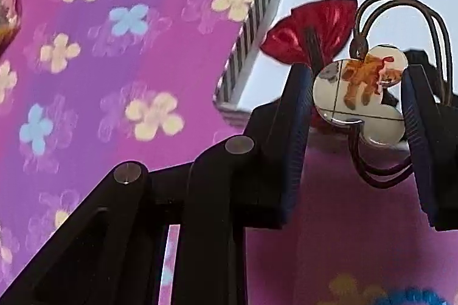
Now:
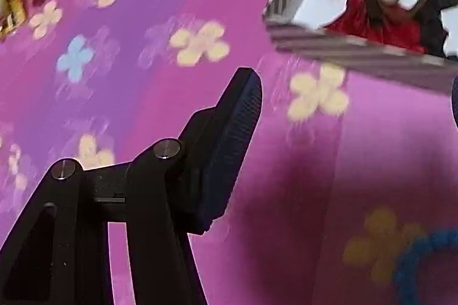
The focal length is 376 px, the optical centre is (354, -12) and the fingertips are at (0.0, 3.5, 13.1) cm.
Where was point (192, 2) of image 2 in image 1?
[142, 69]
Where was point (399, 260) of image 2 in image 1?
out of view
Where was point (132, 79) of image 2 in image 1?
[95, 153]
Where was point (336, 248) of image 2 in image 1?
out of view
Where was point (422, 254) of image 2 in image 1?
out of view
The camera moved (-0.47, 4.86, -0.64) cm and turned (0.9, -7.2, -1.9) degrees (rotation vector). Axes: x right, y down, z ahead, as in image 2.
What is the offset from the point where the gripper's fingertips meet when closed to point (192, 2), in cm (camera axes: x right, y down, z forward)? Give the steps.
Same point in image 1: (142, 69)
Lens distortion: too large to triangulate
Estimated depth ≈ 26.4 cm
Right of the camera ≈ -12.2 cm
Down from the camera ≈ 1.1 cm
From the fingertips = (right, down, depth) - fingertips = (-12.2, 1.1, 26.4) - (0.0, 3.5, 13.1) = (-12.2, -2.4, 13.3) cm
Would the fingertips close on that exact spot? no
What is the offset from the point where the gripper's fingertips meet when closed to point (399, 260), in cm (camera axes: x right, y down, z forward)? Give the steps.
Same point in image 1: out of view, so can't triangulate
Estimated depth ≈ 14.8 cm
Right of the camera ≈ 2.2 cm
Down from the camera ≈ 13.4 cm
From the fingertips = (right, down, depth) - fingertips = (2.2, 13.4, 14.8) - (0.0, 3.5, 13.1) = (2.2, 9.9, 1.7) cm
Would the fingertips close on that exact spot? no
